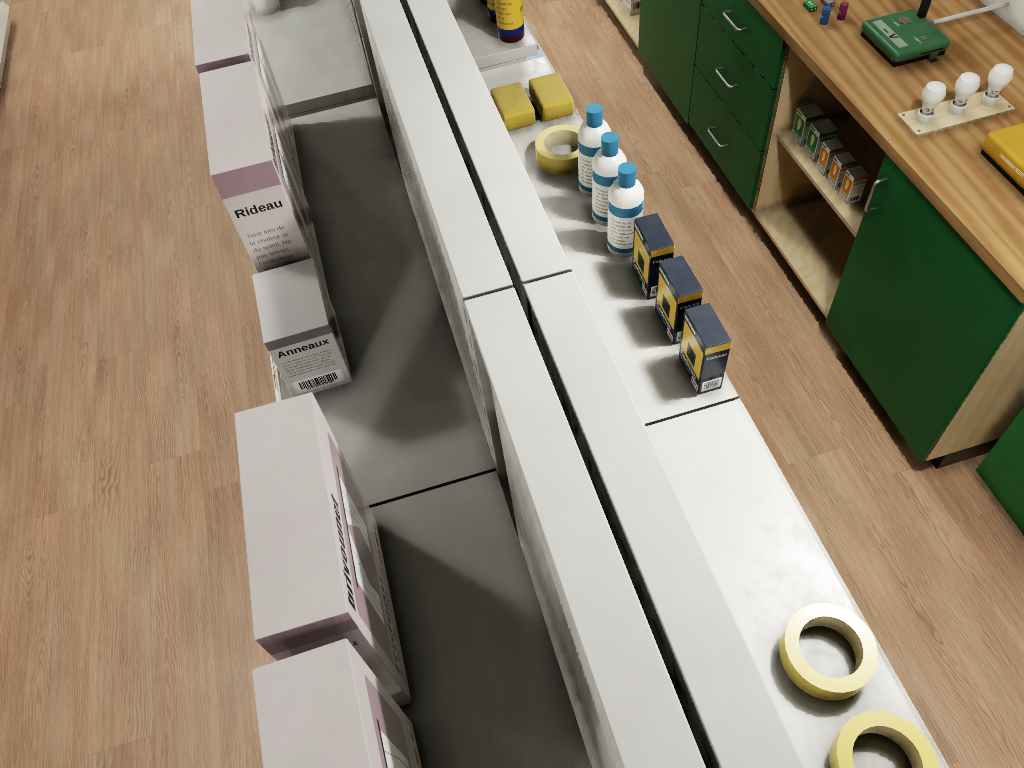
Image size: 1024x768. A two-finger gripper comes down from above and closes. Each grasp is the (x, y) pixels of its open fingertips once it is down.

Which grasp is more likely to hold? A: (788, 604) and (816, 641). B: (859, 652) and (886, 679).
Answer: A

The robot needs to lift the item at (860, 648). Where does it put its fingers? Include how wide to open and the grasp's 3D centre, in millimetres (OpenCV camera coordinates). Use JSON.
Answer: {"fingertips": [[842, 667], [872, 690]], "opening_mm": 40, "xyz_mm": [426, 363, 998]}

